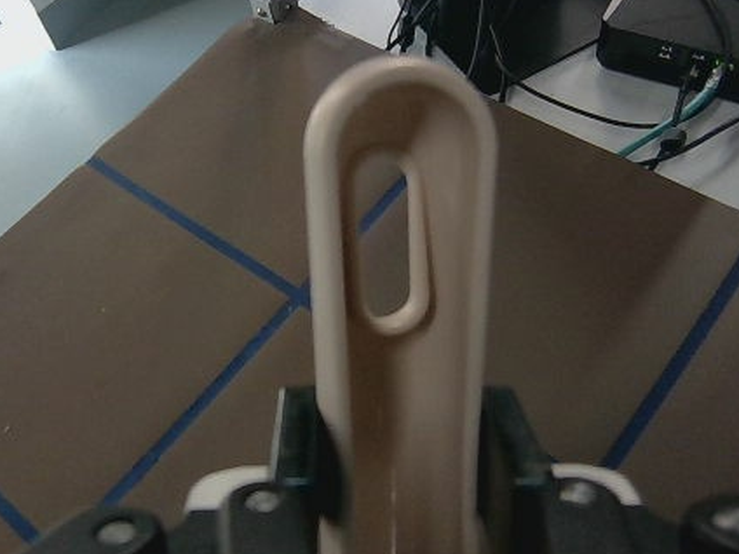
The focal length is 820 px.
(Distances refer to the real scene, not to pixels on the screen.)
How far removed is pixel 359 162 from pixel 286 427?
48mm

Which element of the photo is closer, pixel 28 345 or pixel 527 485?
pixel 527 485

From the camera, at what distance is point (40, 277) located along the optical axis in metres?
0.620

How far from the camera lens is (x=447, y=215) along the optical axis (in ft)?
0.460

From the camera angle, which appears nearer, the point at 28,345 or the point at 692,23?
the point at 28,345

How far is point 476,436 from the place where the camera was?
0.485ft

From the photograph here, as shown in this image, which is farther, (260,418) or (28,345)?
(28,345)

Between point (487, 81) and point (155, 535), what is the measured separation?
27.20 inches

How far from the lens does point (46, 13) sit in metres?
1.945

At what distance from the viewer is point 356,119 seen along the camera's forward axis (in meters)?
0.131

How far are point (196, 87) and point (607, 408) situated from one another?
42.7 centimetres

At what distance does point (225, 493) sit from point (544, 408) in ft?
1.434

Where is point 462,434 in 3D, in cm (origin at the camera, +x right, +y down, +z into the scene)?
(1.7, 2.8, 14.9)

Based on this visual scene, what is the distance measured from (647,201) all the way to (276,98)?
0.309 m

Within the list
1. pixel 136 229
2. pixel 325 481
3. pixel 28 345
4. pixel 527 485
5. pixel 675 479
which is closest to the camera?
pixel 527 485

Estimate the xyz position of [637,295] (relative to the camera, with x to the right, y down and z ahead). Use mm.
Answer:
(180, 12, 558)

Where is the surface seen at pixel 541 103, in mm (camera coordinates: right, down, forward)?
(155, -157, 735)

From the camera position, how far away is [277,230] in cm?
61.7

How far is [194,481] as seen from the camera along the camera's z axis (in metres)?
0.529

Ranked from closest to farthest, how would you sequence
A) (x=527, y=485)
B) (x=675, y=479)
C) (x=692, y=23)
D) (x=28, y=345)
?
1. (x=527, y=485)
2. (x=675, y=479)
3. (x=28, y=345)
4. (x=692, y=23)

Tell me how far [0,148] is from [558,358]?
5.545 ft

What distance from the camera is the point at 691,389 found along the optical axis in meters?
0.523

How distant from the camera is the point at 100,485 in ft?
1.753
